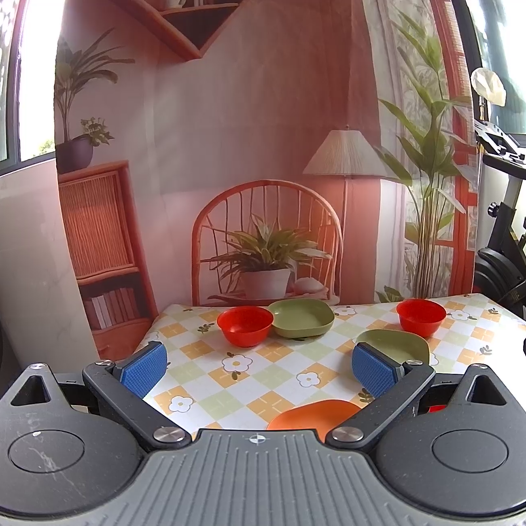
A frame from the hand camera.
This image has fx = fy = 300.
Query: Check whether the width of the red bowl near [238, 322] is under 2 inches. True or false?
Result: false
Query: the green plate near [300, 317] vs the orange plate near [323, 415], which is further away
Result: the green plate
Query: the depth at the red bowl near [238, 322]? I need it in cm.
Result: around 67.7 centimetres
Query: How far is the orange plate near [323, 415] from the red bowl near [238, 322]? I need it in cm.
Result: around 31.9 centimetres
